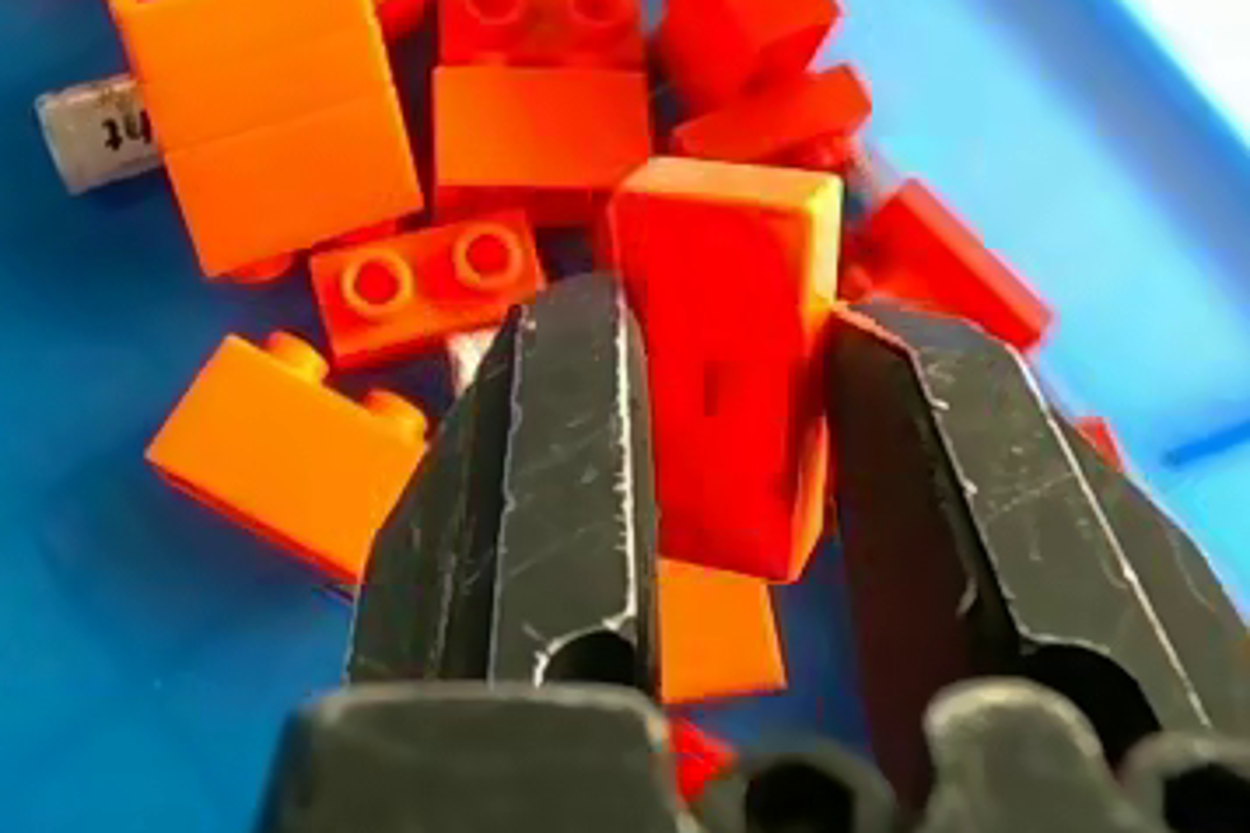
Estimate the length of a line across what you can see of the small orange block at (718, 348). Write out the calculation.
Real size ≈ 3.4 cm
Edges: (706, 564), (729, 162)
Size in the image = √((729 − 706)² + (564 − 162)²) = 403 px
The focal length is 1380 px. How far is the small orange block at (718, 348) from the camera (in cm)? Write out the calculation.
Depth = focal length × real size ÷ size in the image = 1380 × 3.4 ÷ 403 = 11.6 cm
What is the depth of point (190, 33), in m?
0.172
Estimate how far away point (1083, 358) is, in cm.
20.3
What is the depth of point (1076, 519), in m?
0.073
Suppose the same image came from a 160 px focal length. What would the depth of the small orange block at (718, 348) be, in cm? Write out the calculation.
Depth = focal length × real size ÷ size in the image = 160 × 3.4 ÷ 403 = 1.3 cm
